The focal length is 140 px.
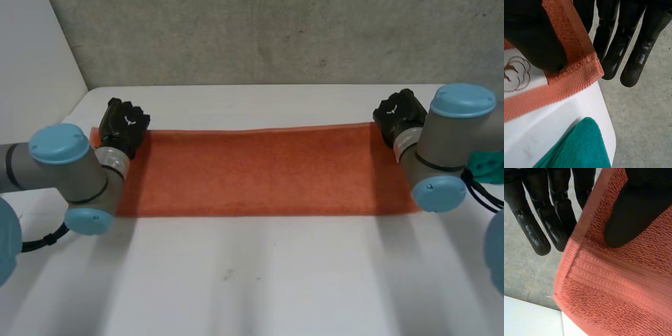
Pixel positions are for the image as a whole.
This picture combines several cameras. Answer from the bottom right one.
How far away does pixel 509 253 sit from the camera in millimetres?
469

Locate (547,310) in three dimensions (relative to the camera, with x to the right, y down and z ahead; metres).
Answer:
(-0.149, 0.218, 0.497)

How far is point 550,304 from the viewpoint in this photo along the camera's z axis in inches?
20.93

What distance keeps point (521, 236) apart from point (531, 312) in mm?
264

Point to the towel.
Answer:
(633, 294)

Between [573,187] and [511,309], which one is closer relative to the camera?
[511,309]

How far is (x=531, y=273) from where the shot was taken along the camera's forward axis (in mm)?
499

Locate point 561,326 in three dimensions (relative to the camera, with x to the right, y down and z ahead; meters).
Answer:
(-0.085, 0.242, 0.439)

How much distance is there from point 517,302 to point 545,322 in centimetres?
12.6

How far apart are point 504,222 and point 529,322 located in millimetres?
336

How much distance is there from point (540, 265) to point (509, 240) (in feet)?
0.458

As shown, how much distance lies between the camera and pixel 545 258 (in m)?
0.505

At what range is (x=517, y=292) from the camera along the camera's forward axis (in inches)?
19.48

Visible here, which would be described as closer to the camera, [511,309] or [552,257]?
[511,309]

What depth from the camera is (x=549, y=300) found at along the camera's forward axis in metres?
0.530

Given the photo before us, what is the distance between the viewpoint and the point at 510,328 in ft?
1.135

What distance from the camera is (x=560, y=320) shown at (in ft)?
1.526
